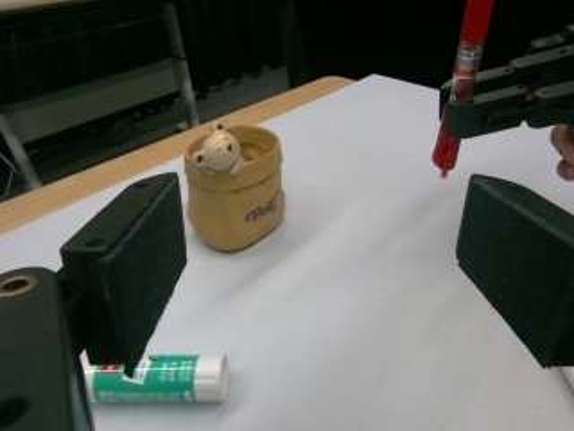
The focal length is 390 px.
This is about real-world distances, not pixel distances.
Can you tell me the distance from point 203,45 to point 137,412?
230.7cm

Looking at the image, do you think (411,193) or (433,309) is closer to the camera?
(433,309)

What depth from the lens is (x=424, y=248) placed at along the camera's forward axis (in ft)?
1.029

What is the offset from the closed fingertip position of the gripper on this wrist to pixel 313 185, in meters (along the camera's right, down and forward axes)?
(0.020, -0.026, 0.291)

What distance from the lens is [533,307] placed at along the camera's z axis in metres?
0.082

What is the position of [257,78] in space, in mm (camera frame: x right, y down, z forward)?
(-196, -911, 2588)

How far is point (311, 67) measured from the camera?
144.7 centimetres

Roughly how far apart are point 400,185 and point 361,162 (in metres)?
0.060

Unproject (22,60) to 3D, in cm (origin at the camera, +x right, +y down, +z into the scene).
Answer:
(-112.0, -65.8, 165.8)

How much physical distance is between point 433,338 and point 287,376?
3.77 inches

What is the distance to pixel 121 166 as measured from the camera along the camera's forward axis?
0.491 metres

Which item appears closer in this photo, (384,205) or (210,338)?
(210,338)

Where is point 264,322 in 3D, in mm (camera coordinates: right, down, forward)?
(-15, 73, 267)

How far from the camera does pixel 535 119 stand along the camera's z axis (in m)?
0.205

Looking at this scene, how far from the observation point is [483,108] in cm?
20.7

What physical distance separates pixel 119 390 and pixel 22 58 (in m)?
1.927

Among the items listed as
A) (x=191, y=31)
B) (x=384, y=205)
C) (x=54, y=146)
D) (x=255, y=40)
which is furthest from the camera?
(x=255, y=40)

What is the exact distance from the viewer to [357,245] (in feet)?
1.056

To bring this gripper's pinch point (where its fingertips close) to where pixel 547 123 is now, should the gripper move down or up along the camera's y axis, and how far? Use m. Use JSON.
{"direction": "up", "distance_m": 0.045}

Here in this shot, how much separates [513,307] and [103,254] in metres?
0.089

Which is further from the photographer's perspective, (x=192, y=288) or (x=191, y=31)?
(x=191, y=31)

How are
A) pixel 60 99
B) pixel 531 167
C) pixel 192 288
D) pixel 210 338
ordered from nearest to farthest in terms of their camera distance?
pixel 210 338
pixel 192 288
pixel 531 167
pixel 60 99

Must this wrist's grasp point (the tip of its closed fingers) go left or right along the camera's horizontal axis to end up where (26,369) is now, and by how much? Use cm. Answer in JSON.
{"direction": "left", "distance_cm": 4.1}

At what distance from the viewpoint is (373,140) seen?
46.5cm

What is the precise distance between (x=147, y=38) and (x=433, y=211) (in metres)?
2.063

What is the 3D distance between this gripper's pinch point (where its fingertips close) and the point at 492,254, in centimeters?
4.8

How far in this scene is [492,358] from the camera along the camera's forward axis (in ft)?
0.765
